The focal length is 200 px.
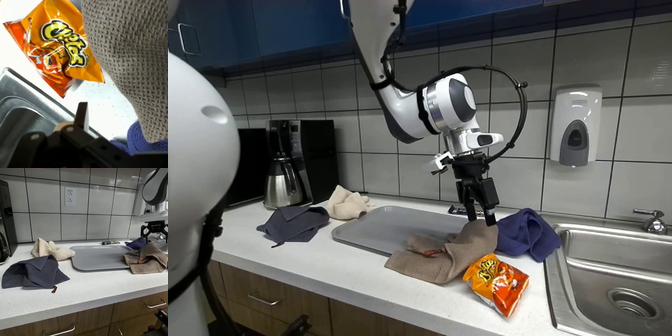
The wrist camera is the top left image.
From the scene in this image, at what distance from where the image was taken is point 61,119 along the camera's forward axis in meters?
0.333

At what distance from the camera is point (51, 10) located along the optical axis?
0.206 m

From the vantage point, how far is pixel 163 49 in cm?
17.3

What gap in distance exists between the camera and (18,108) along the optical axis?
366mm

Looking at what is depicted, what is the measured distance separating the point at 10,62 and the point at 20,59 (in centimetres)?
2.0

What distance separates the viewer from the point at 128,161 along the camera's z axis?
0.261 feet

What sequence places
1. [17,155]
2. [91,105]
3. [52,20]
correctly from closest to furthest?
[17,155] < [52,20] < [91,105]

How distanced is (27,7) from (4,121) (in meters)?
0.233

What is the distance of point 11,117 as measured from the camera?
0.394 metres

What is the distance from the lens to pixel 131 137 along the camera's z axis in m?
0.267

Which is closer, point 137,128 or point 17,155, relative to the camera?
point 17,155

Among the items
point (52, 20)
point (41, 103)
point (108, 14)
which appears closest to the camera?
point (108, 14)

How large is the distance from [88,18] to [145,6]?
0.052 m

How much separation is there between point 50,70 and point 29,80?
100 mm

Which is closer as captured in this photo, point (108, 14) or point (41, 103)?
point (108, 14)

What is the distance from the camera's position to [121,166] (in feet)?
0.252

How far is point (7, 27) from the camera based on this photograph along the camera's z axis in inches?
10.22

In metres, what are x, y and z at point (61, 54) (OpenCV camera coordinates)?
(-0.024, -0.032, 0.222)

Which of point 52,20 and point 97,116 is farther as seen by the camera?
point 97,116

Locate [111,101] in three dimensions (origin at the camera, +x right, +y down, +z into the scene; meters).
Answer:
(0.040, 0.025, 0.284)

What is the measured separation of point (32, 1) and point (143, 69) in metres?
0.171

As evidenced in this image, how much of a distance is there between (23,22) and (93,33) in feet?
0.305

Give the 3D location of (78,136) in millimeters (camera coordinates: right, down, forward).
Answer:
(-2, 28, 105)
